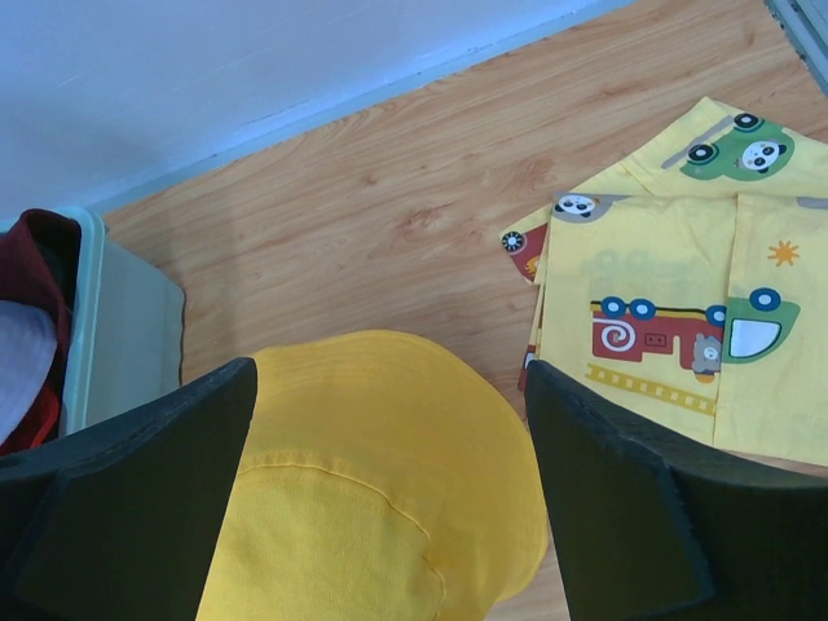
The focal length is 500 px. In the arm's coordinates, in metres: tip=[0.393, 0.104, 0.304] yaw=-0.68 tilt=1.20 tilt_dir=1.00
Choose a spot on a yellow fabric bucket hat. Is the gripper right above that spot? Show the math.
Yellow fabric bucket hat: pixel (386, 498)
Going straight down, the gripper lands at: (469, 422)
Gap right in the picture ≈ -0.022 m
Gap up in the picture ≈ -0.038 m
Picture right, in the arm's axes = (cos(yaw), sin(yaw)) = (cos(-0.68), sin(-0.68)) = (0.778, -0.629)
Picture up, in the arm's axes = (-sin(yaw), cos(yaw)) = (0.629, 0.778)
Move = gap right × picture right + gap up × picture up = -0.022 × (0.778, -0.629) + (-0.038) × (0.629, 0.778) = (-0.041, -0.016) m
Goal = tip + move = (0.393, 0.104) + (-0.041, -0.016) = (0.352, 0.088) m
Distance to move = √((-0.041)² + (-0.016)²) = 0.044 m
Lined up (within 0.02 m)? 0.044 ≥ 0.02, so no
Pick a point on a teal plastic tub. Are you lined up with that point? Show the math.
Teal plastic tub: pixel (127, 324)
Going straight down, the gripper lands at: (469, 422)
Gap right in the picture ≈ -0.296 m
Gap up in the picture ≈ 0.091 m
Picture right, in the arm's axes = (cos(yaw), sin(yaw)) = (cos(-0.68), sin(-0.68)) = (0.778, -0.629)
Picture up, in the arm's axes = (-sin(yaw), cos(yaw)) = (0.629, 0.778)
Move = gap right × picture right + gap up × picture up = -0.296 × (0.778, -0.629) + 0.091 × (0.629, 0.778) = (-0.173, 0.257) m
Goal = tip + move = (0.393, 0.104) + (-0.173, 0.257) = (0.220, 0.361) m
Distance to move = √((-0.173)² + 0.257²) = 0.310 m
Lined up (within 0.02 m)? 0.310 ≥ 0.02, so no
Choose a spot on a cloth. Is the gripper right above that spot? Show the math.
Cloth: pixel (42, 233)
Going straight down, the gripper lands at: (469, 422)
Gap right in the picture ≈ -0.309 m
Gap up in the picture ≈ 0.139 m
Picture right, in the arm's axes = (cos(yaw), sin(yaw)) = (cos(-0.68), sin(-0.68)) = (0.778, -0.629)
Picture up, in the arm's axes = (-sin(yaw), cos(yaw)) = (0.629, 0.778)
Move = gap right × picture right + gap up × picture up = -0.309 × (0.778, -0.629) + 0.139 × (0.629, 0.778) = (-0.153, 0.303) m
Goal = tip + move = (0.393, 0.104) + (-0.153, 0.303) = (0.240, 0.407) m
Distance to move = √((-0.153)² + 0.303²) = 0.339 m
Lined up (within 0.02 m)? 0.339 ≥ 0.02, so no
